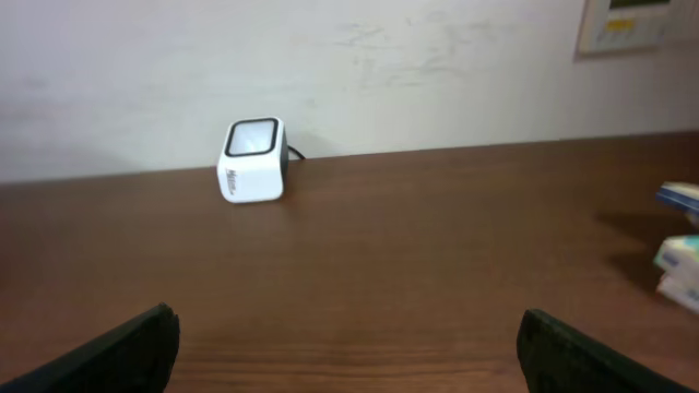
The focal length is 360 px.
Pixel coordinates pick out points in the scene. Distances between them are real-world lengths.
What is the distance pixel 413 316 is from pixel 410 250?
0.091m

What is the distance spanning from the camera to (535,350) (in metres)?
0.086

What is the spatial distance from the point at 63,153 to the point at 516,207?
30.54 inches

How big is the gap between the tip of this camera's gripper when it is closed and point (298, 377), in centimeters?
20.6

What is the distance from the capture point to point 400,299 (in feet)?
1.071

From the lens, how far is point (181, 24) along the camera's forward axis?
0.543 m

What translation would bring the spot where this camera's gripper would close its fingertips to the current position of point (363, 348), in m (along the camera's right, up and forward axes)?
(0.014, -0.089, 0.190)

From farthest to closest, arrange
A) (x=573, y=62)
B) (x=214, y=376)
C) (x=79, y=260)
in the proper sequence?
(x=573, y=62) > (x=79, y=260) > (x=214, y=376)

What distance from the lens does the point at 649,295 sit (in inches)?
11.95

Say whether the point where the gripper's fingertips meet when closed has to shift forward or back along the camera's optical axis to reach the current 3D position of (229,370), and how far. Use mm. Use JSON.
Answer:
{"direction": "forward", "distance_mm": 185}

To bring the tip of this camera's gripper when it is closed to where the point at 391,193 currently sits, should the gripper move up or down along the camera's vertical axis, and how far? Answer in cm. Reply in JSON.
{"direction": "up", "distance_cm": 3.7}

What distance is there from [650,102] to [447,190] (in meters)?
0.391

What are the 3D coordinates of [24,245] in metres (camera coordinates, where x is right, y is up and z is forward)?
(-0.437, -0.068, 0.477)

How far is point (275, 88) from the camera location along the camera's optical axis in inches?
23.03

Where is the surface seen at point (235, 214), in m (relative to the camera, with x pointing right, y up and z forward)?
(-0.154, -0.027, 0.491)

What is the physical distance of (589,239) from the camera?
0.374 metres

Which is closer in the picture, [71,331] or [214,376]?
[214,376]

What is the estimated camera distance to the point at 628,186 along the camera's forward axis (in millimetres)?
459

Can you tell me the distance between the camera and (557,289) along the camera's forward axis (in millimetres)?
318

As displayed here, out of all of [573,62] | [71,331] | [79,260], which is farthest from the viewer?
[573,62]

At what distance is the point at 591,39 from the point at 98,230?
0.769m

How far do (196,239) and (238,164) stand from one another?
11.7 centimetres

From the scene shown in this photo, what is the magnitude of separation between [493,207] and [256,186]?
1.046 ft

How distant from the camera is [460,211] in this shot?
0.445 m

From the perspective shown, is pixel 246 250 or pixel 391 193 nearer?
pixel 246 250

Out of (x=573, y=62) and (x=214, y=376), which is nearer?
(x=214, y=376)

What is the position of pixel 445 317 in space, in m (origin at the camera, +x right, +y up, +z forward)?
(0.085, -0.105, 0.304)
